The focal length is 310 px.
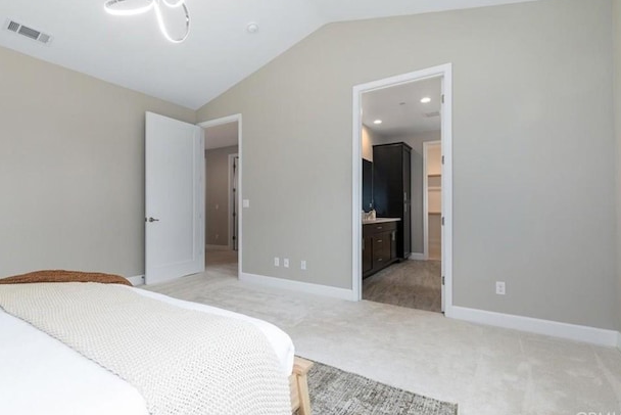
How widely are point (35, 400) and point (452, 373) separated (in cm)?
197

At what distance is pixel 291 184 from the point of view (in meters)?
3.83

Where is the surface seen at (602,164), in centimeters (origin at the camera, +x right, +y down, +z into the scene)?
(216, -32, 229)

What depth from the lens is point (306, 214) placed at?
371 centimetres

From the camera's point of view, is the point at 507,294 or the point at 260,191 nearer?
the point at 507,294

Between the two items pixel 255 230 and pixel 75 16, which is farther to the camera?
pixel 255 230

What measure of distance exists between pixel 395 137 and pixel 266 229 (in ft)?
13.3

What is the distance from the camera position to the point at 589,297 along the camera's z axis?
232 centimetres

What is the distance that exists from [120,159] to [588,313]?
4.93 metres

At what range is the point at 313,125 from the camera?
366cm

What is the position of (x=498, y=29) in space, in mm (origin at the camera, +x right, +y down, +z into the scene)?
(1604, -1518, 2639)

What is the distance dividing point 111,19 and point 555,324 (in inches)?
184

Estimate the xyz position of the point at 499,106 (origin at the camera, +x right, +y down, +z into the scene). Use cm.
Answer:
(161, -85, 263)

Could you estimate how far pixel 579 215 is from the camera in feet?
7.73

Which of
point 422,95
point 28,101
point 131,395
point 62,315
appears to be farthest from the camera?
point 422,95

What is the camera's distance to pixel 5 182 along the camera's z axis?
9.54 feet

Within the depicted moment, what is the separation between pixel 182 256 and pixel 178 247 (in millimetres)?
137

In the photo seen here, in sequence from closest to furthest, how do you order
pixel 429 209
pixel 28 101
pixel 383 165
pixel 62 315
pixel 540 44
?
pixel 62 315 < pixel 540 44 < pixel 28 101 < pixel 383 165 < pixel 429 209

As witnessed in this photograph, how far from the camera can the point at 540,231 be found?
248cm

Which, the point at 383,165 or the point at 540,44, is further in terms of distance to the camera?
the point at 383,165

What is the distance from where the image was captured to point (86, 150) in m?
3.51

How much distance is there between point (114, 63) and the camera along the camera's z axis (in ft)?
11.3

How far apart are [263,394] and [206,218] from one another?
7.29 m
